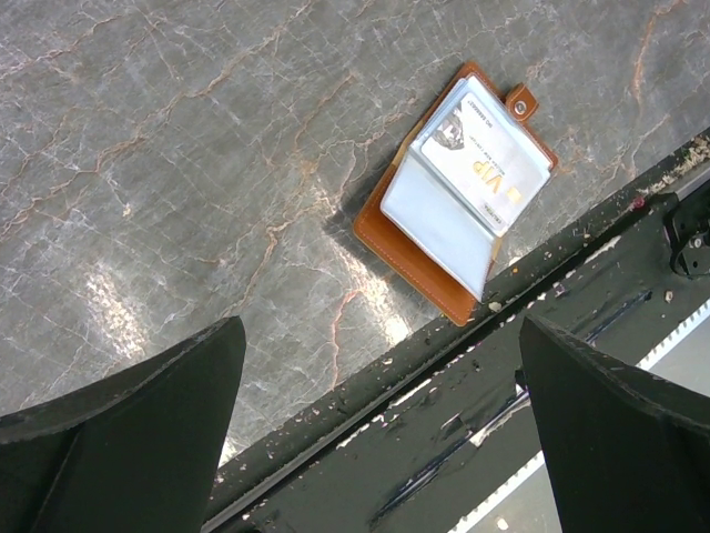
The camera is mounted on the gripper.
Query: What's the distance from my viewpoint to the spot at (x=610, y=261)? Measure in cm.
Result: Somewhere near 39.3 cm.
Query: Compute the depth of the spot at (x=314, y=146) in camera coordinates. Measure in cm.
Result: The depth is 30.6 cm.
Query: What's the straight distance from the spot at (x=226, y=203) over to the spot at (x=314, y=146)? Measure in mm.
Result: That's roughly 65 mm.
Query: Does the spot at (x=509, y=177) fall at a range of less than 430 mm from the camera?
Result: Yes
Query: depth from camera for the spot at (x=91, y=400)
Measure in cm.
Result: It's about 8.7 cm away.
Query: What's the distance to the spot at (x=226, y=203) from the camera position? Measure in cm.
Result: 29.2 cm, roughly.
